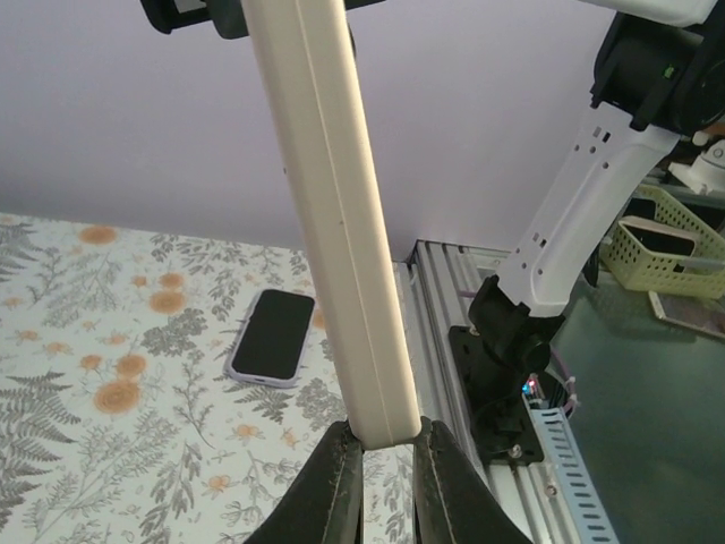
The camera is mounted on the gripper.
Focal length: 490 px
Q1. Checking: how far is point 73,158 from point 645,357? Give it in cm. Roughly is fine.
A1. 87 centimetres

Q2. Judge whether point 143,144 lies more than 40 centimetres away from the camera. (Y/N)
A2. Y

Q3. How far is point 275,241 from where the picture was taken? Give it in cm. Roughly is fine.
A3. 81 centimetres

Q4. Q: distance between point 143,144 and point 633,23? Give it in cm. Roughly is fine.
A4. 62 centimetres

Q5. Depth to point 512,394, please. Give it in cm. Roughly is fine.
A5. 54 centimetres

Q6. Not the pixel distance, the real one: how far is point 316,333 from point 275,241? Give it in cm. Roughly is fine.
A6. 25 centimetres

